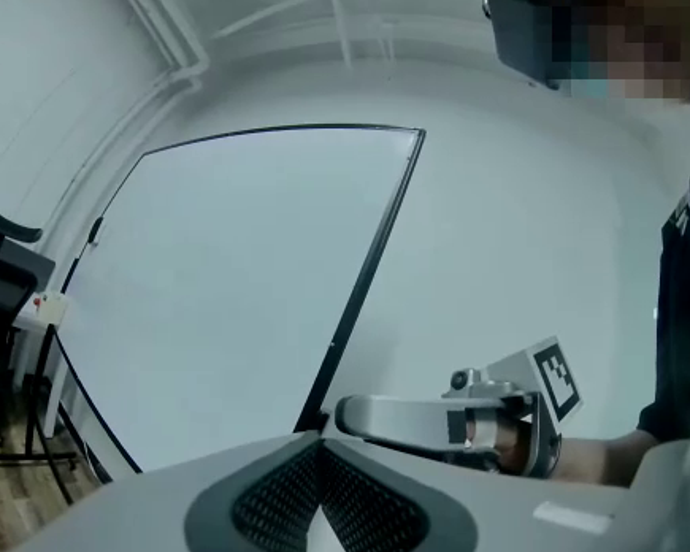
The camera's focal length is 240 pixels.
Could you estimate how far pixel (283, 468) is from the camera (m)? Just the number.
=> 0.066
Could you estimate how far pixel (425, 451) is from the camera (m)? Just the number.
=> 0.114
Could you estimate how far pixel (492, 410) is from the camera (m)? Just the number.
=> 0.128
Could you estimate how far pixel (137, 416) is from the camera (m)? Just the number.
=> 0.367
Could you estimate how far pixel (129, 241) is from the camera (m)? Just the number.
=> 0.615
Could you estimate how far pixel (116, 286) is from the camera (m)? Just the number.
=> 0.540
